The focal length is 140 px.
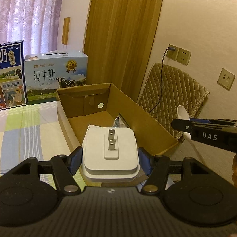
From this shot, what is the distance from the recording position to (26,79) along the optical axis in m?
0.435

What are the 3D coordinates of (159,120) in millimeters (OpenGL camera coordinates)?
(273, -10, -862)

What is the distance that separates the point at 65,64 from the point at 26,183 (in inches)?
21.14

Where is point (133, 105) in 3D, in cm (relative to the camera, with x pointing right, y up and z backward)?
(4.9, 3.9, -42.6)

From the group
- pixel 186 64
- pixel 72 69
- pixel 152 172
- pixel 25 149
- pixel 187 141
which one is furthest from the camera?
pixel 187 141

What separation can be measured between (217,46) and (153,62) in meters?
0.482

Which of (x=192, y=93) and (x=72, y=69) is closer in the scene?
(x=72, y=69)

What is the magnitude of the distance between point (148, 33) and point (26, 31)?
1144 mm

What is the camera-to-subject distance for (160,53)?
833 mm

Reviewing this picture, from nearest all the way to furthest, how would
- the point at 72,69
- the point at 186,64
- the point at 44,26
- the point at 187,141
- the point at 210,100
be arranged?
the point at 72,69 → the point at 210,100 → the point at 186,64 → the point at 187,141 → the point at 44,26

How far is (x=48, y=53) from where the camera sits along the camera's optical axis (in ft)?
1.619

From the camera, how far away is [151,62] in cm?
92.0

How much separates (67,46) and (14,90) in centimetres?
60.9

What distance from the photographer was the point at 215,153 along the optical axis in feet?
2.114

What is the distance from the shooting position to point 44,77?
47.7 centimetres

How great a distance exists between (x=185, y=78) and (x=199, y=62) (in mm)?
132

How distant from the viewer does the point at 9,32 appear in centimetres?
80.0

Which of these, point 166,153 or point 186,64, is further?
point 186,64

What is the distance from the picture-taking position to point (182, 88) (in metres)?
0.705

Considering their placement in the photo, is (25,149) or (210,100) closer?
(25,149)

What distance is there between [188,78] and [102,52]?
1.660ft

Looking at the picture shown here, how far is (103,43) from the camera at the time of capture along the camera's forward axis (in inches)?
26.32

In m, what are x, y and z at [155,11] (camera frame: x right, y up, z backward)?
(0.262, 0.719, -0.683)
